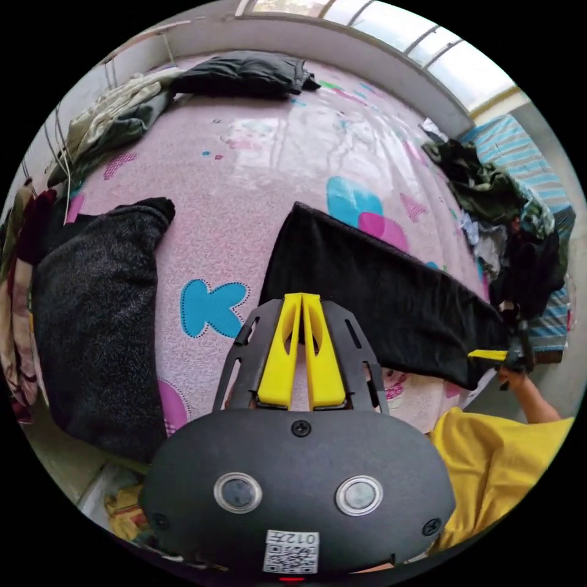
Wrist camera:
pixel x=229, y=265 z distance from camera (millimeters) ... 242
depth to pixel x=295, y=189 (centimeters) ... 28.5
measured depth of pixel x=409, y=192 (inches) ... 15.1
